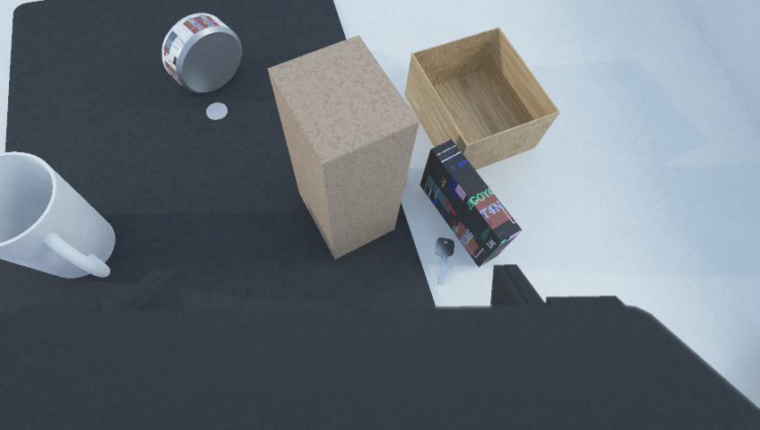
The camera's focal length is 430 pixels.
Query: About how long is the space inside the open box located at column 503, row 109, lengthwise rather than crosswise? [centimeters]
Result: 12.8
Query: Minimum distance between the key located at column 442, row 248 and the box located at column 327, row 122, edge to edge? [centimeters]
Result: 4.7
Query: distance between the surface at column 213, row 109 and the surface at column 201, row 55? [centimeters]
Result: 6.5
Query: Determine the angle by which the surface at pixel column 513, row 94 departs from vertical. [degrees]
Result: 0
